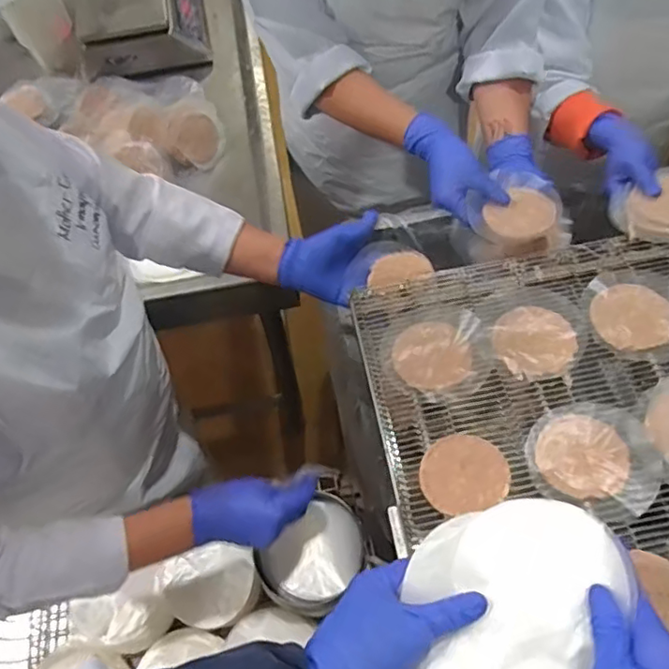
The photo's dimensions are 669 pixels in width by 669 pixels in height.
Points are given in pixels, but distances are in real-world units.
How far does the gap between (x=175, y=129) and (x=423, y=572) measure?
962mm

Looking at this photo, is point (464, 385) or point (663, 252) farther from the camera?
point (663, 252)

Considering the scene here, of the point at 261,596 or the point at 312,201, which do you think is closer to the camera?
the point at 261,596

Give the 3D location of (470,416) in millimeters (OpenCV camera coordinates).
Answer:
(143, 86, 631)

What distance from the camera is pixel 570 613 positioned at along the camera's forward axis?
15.86 inches

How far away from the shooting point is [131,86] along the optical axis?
1.27m

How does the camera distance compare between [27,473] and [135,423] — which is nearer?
[27,473]

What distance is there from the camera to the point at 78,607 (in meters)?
0.81

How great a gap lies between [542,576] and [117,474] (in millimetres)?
556

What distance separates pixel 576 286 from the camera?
70.5 cm

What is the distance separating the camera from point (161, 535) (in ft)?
2.08

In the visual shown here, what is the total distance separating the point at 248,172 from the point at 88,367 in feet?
2.26

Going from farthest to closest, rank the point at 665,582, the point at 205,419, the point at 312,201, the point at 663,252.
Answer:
1. the point at 205,419
2. the point at 312,201
3. the point at 663,252
4. the point at 665,582

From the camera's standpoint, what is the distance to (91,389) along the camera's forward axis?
0.62 meters

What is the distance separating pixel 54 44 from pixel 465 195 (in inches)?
43.18

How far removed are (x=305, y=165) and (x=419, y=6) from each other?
1.339 ft

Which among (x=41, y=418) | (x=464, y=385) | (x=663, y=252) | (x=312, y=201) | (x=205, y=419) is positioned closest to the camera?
(x=41, y=418)

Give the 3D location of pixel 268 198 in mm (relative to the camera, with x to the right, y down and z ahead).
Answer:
(-119, -245, 1079)

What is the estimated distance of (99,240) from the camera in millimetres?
669

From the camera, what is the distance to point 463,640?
41.7cm

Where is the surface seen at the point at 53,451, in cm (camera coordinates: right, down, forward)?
(-30.0, 12.5, 64.2)

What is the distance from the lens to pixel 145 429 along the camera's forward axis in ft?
2.65

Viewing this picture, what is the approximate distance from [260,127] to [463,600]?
0.99 metres
